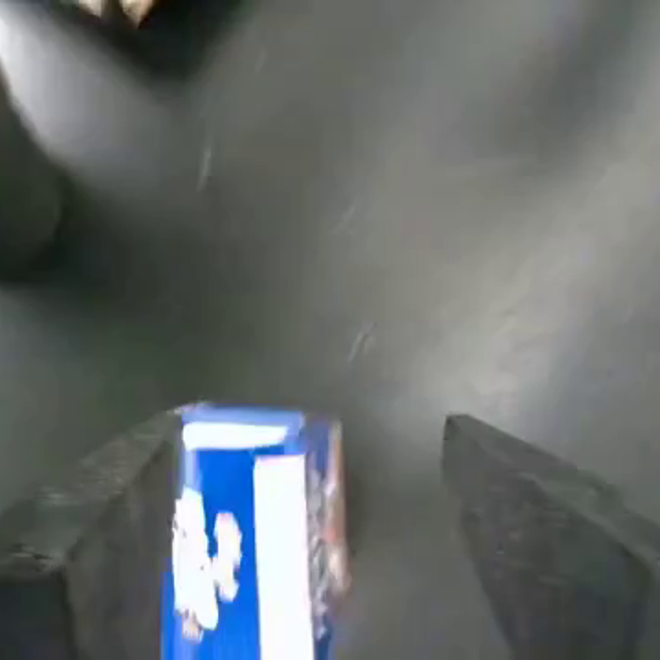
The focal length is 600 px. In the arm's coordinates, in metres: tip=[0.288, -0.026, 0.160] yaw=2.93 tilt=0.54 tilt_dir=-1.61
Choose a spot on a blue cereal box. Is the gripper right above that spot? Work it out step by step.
Blue cereal box: at (253, 532)
Going straight down, the gripper lands at: (322, 442)
Error right in the picture ≈ -0.017 m
Error up in the picture ≈ -0.023 m
Picture right, in the arm's axes = (cos(yaw), sin(yaw)) = (cos(2.93), sin(2.93)) = (-0.978, 0.210)
Picture up, in the arm's axes = (-sin(yaw), cos(yaw)) = (-0.210, -0.978)
Move = error right * picture right + error up * picture up = -0.017 * (-0.978, 0.210) + (-0.023) * (-0.210, -0.978) = (0.021, 0.019) m
New position = tip + move = (0.288, -0.026) + (0.021, 0.019) = (0.309, -0.007) m
Length of the move = sqrt(0.021^2 + 0.019^2) = 0.028 m
Lined up (within 0.02 m)? 0.028 >= 0.02, so no
